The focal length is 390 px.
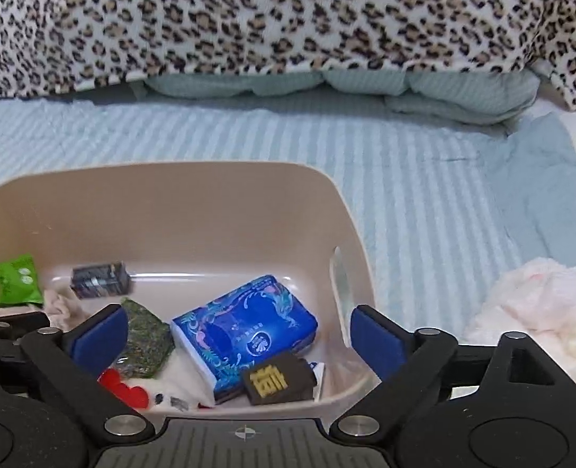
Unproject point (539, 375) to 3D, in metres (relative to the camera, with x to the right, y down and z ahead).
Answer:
(0.061, 0.034, 0.076)

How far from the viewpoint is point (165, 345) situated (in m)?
0.286

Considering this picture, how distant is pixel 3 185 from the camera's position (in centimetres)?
27.2

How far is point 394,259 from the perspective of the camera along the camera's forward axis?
0.379m

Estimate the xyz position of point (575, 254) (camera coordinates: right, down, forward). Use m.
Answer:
(0.351, 0.029, 0.386)

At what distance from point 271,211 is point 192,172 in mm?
72

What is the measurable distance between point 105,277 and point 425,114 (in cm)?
55.0

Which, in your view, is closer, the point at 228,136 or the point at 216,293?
the point at 216,293

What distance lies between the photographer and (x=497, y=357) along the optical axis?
80 mm

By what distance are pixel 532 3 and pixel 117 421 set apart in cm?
64.7

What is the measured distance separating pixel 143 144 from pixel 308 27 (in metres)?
0.285

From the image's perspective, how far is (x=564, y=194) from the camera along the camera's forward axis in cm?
44.5

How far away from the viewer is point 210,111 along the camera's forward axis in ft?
1.918

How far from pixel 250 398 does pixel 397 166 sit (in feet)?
1.187

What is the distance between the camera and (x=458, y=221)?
43.1cm

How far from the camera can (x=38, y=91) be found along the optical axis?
1.900 feet

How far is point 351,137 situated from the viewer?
538 millimetres

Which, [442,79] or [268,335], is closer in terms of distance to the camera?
[268,335]

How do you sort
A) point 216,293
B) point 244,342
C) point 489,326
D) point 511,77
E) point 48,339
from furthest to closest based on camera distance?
point 511,77 > point 216,293 > point 244,342 > point 489,326 > point 48,339

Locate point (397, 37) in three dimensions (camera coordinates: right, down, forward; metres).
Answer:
(0.161, -0.273, 0.495)

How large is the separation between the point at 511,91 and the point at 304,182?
476mm

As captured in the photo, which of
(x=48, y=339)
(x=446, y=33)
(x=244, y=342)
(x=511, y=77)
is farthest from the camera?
(x=511, y=77)

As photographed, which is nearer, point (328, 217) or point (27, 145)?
point (328, 217)
